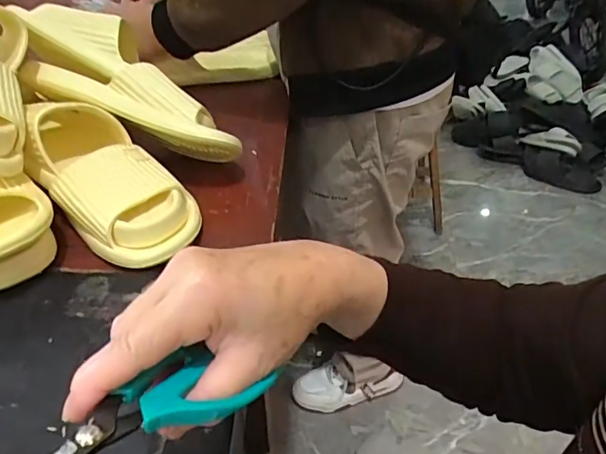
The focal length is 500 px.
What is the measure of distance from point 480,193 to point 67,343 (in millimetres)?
2018

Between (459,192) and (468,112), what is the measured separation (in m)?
0.524

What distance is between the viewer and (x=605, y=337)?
29.2 centimetres

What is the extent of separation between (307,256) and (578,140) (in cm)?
231.4

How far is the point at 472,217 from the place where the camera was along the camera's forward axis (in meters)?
2.016

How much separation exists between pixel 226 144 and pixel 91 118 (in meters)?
0.146

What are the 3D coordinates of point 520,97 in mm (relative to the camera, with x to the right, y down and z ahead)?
(1058, -629, 2434)

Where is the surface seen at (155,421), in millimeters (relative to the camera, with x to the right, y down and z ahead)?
(-63, 82, 211)

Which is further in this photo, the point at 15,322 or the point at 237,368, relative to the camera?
the point at 15,322

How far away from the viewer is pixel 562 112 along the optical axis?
2.370 meters

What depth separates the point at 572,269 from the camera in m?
1.759

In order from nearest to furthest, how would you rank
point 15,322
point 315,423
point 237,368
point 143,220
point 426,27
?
point 237,368 → point 15,322 → point 143,220 → point 426,27 → point 315,423

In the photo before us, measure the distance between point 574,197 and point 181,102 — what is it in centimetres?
202.7

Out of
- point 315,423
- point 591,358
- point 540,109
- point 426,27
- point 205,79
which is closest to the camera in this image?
point 591,358

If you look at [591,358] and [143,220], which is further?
[143,220]

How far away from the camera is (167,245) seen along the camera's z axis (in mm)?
440

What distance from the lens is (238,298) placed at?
22.4 cm

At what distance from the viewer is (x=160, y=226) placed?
17.61 inches

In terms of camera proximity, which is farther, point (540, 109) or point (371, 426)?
point (540, 109)

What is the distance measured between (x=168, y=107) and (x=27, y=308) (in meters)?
0.221

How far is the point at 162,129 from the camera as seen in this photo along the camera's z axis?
1.629 feet

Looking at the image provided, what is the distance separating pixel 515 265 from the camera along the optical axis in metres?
1.740

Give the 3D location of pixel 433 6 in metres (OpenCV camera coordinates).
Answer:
(0.154, -0.259, 0.587)
